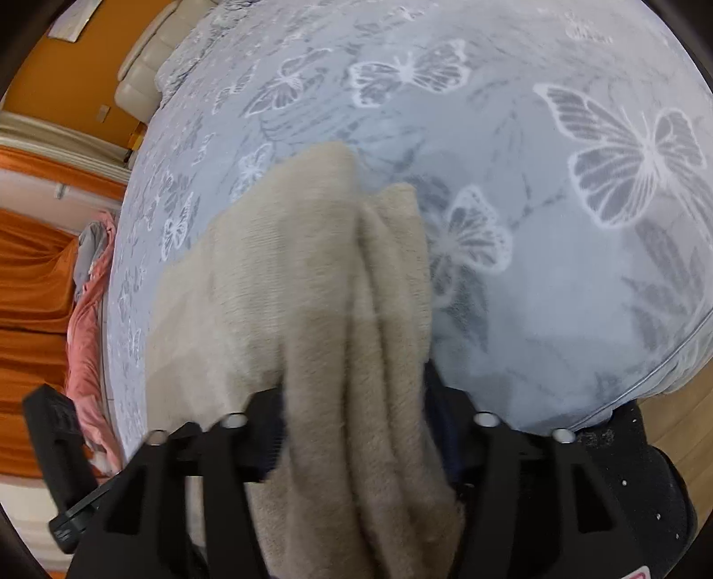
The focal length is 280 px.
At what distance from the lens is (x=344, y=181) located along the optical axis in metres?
0.112

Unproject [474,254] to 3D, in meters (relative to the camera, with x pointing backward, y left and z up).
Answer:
(-0.132, -0.060, 0.023)

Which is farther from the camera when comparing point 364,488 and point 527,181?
point 527,181

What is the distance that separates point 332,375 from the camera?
0.096 metres

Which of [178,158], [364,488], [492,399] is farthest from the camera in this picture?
[178,158]

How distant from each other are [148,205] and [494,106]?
0.705 meters

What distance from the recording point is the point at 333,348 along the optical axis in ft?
0.325

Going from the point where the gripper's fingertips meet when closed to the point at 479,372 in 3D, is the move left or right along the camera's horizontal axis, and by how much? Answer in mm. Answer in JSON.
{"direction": "right", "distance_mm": 59}

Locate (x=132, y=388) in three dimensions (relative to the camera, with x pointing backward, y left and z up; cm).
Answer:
(-40.8, 46.9, -18.5)

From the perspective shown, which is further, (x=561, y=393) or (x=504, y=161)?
(x=504, y=161)

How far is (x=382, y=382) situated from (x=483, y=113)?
172 mm

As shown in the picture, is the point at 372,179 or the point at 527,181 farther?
the point at 372,179

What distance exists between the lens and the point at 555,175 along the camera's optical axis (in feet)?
0.364

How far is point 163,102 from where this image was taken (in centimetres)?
90.8

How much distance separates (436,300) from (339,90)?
0.707ft

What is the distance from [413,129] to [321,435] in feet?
0.611

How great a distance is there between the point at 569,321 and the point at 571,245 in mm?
38

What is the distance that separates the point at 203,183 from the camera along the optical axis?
31.3 cm

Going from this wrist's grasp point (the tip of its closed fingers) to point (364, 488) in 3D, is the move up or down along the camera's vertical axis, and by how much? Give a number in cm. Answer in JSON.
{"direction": "down", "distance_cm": 3.6}

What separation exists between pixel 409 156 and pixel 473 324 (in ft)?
0.366

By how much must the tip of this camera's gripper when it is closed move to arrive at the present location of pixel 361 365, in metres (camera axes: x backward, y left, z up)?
(0.029, 0.000, 0.012)

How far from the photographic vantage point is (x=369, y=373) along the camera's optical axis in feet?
0.326

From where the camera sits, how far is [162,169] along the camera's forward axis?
19.61 inches

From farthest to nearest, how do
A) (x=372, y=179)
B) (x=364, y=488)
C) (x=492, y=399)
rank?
(x=372, y=179) → (x=492, y=399) → (x=364, y=488)

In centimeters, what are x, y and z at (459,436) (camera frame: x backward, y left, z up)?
(-6.9, -2.9, -4.0)

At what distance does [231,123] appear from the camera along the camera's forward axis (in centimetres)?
31.3

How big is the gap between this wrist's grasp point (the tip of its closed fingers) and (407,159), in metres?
0.134
